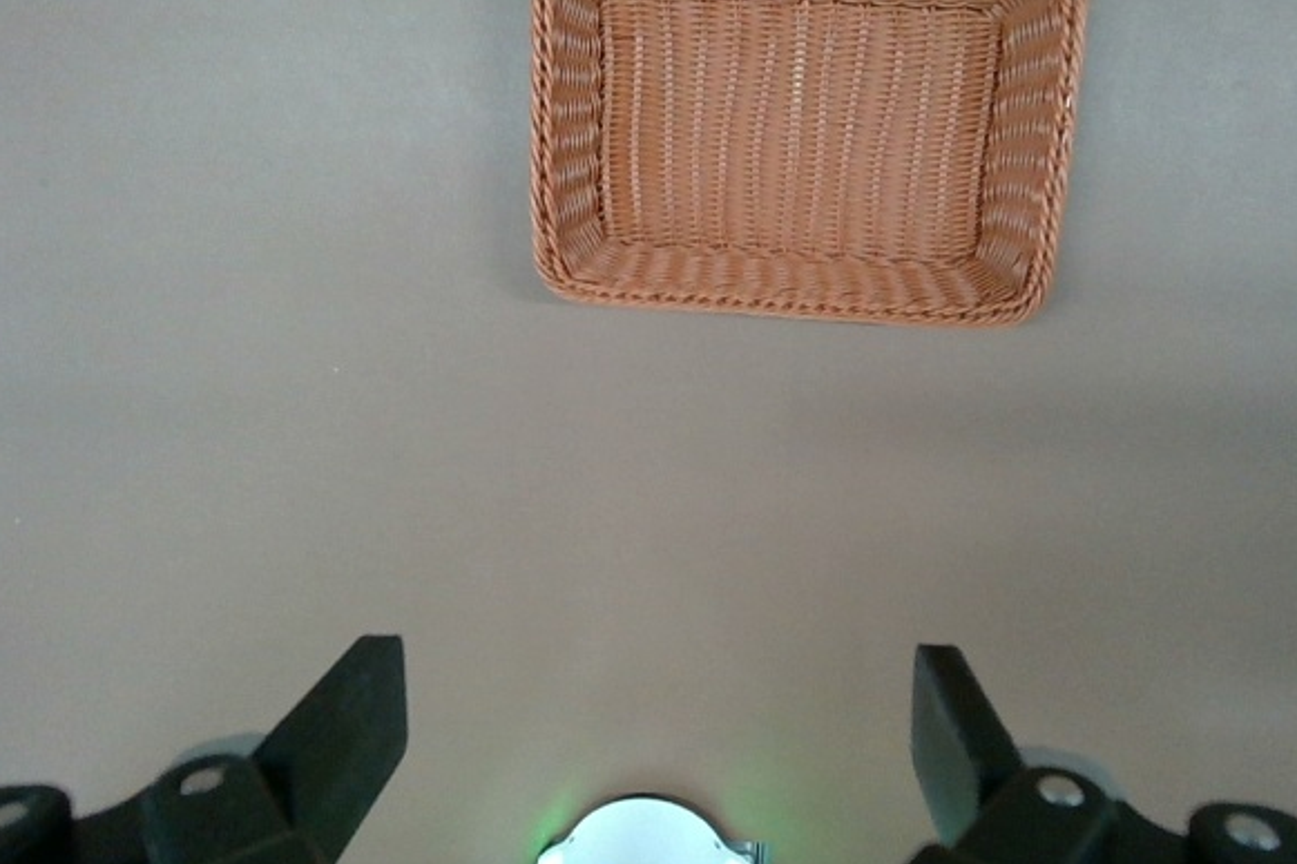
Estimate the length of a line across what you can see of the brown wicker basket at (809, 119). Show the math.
Actual span ≈ 34.2 cm
Opposite edges: (535, 99), (1069, 135)
Span in pixels = √((1069 - 535)² + (135 - 99)²) = 535 px
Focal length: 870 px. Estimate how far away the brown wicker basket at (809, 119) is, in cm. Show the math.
Distance from the camera = focal length × actual span / span in pixels = 870 × 34.2 / 535 = 55.6 cm
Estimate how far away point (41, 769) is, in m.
0.74
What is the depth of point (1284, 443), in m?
0.66
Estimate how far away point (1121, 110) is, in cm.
60.5
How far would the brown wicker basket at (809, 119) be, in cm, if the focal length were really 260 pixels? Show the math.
Distance from the camera = focal length × actual span / span in pixels = 260 × 34.2 / 535 = 16.6 cm
